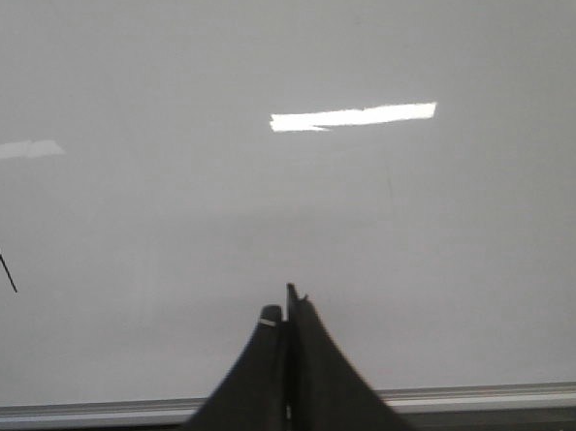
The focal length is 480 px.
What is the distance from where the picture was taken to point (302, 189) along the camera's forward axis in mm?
346

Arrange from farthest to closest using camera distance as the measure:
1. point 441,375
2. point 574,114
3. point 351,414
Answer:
point 441,375
point 574,114
point 351,414

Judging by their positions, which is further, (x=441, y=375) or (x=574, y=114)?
(x=441, y=375)

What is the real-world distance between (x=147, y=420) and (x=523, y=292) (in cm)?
30.5

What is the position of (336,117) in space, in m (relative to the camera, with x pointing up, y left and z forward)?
(0.069, -0.034, 0.337)

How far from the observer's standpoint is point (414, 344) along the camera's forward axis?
366 millimetres

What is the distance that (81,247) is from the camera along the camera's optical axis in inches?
14.16

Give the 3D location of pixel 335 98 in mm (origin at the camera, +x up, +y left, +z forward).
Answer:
(82, -33, 335)

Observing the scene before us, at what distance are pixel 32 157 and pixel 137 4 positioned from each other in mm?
135

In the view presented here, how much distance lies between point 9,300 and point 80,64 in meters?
0.190

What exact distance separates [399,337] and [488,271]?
8.1 cm

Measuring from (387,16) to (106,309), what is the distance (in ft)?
0.972

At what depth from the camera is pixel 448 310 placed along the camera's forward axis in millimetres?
360

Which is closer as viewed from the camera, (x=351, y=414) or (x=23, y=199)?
(x=351, y=414)

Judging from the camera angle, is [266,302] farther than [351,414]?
Yes

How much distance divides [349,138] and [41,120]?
0.224 metres

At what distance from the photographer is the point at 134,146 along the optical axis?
0.345m

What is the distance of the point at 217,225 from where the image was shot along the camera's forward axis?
1.155 ft

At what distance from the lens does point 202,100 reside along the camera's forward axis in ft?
1.111

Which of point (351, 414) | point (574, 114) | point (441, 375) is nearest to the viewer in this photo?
point (351, 414)

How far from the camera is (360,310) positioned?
36.1 centimetres

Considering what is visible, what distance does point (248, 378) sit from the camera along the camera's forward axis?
0.081m

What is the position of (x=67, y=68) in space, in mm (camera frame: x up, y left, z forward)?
(105, 157, 340)
